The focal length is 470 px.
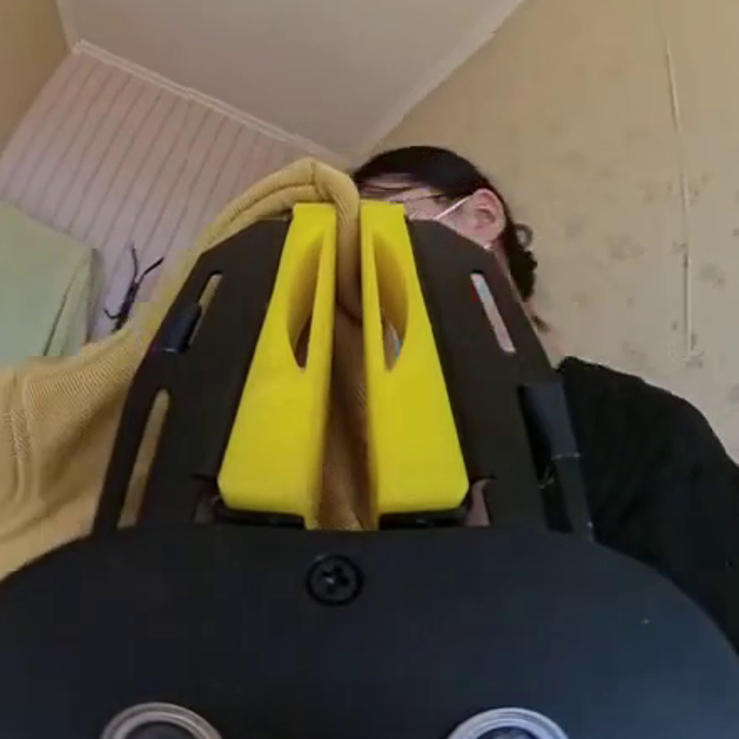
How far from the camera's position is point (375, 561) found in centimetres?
6.0

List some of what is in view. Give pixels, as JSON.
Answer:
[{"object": "yellow long sleeve", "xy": [29, 462]}]

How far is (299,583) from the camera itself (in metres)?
0.06

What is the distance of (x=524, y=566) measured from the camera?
5.9 cm

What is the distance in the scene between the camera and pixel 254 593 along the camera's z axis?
57 millimetres

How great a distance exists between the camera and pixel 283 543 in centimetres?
6.0

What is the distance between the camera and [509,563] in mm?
60
